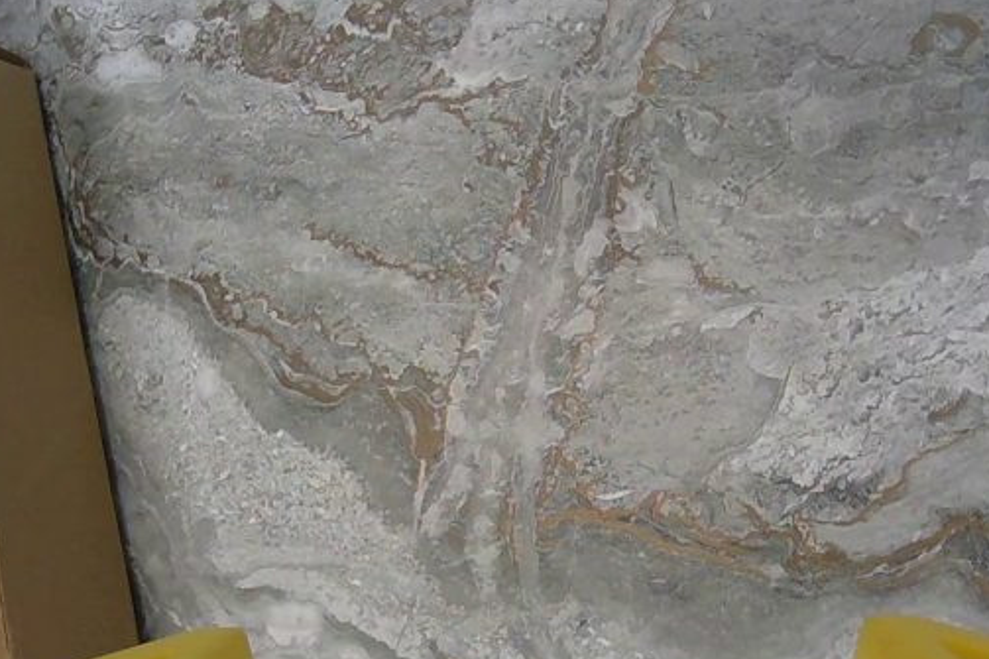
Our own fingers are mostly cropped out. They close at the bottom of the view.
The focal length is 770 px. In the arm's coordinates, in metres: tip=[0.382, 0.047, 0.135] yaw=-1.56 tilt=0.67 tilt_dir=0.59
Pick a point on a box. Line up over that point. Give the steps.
Box: pixel (20, 577)
Spot straight below the gripper: (735, 541)
Error right in the image ≈ -0.227 m
Error up in the image ≈ -0.015 m
Image right, in the arm's axes = (cos(yaw), sin(yaw)) = (cos(-1.56), sin(-1.56)) = (0.011, -1.000)
Image up, in the arm's axes = (-sin(yaw), cos(yaw)) = (1.000, 0.011)
Move = error right * image right + error up * image up = -0.227 * (0.011, -1.000) + (-0.015) * (1.000, 0.011) = (-0.017, 0.227) m
New position = tip + move = (0.382, 0.047) + (-0.017, 0.227) = (0.365, 0.274) m
Distance to move = sqrt((-0.017)^2 + 0.227^2) = 0.228 m
Lined up to begin with (within 0.02 m)? 0.228 >= 0.02, so no
